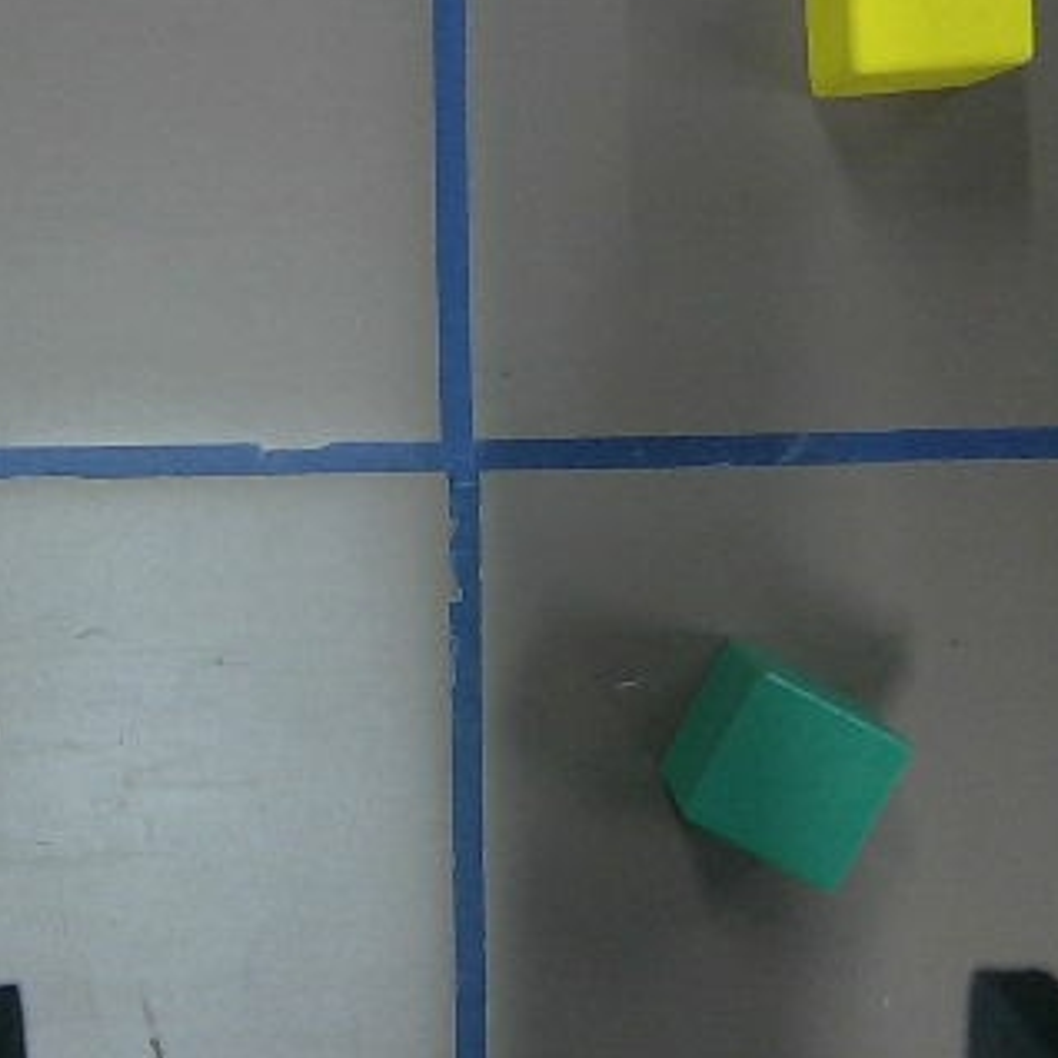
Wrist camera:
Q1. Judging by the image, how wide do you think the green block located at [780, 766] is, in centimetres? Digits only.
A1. 6.1

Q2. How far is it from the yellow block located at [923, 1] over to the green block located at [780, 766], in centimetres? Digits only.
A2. 21.3

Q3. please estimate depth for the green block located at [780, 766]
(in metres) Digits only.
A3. 0.433

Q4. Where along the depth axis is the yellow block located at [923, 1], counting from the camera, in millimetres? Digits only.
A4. 415

